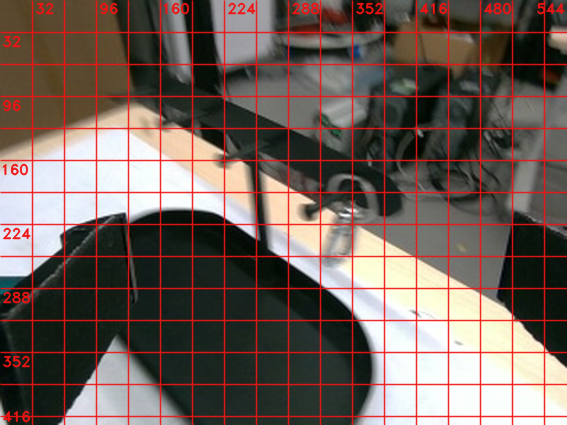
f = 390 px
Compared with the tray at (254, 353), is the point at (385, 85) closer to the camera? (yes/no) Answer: No
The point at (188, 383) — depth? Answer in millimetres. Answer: Around 307 mm
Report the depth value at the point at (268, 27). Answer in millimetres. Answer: Around 2461 mm
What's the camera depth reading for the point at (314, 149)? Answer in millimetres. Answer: Around 220 mm
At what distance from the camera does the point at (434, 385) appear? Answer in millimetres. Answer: Around 311 mm
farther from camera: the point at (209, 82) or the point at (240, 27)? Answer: The point at (240, 27)
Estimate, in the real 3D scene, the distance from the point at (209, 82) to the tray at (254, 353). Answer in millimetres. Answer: Around 1260 mm
